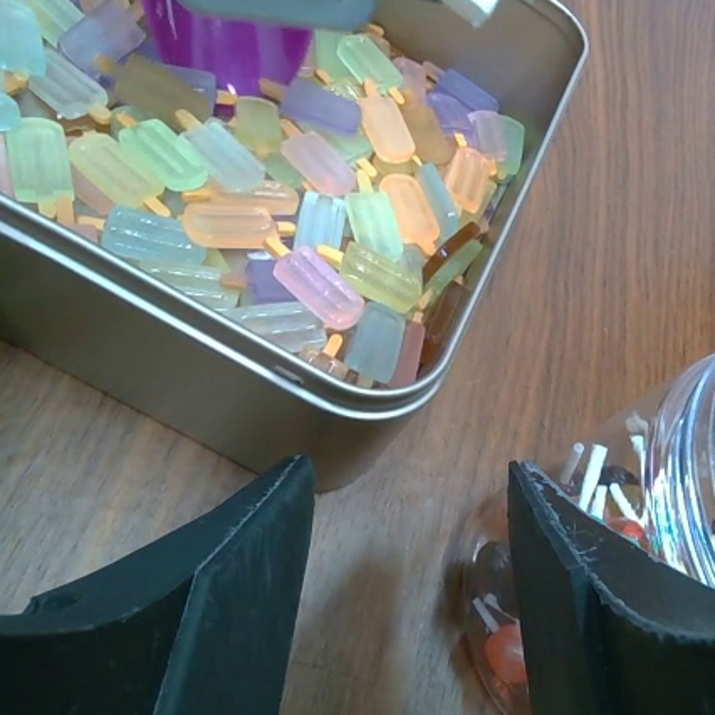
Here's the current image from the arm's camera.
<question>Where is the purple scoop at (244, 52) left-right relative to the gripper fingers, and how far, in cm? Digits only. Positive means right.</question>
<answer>-5.6</answer>
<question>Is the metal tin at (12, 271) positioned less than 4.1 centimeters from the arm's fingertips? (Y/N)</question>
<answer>N</answer>
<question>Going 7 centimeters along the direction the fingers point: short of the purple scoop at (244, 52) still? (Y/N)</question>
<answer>Y</answer>
